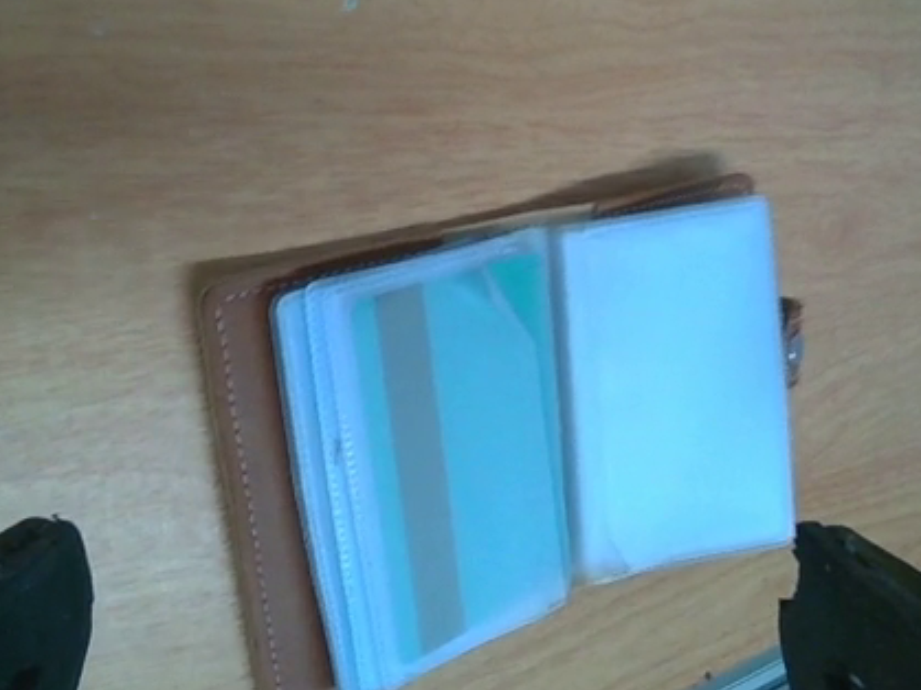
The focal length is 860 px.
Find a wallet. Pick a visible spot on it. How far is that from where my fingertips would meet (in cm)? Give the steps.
Where the fingertips would meet: at (434, 570), depth: about 9.5 cm
Wallet: at (370, 361), depth: about 17.8 cm
Forward = object depth - fingertip depth = 17.8 - 9.5 = 8.3 cm
Right of the fingertips: about -1.3 cm
Down from the fingertips: about -1.4 cm
Distance = sqrt(forward^2 + right^2 + down^2) = sqrt(8.3^2 + (-1.3)^2 + (-1.4)^2) = 8.5 cm
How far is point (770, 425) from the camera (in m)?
0.225
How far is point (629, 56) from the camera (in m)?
0.223
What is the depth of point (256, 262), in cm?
17.5
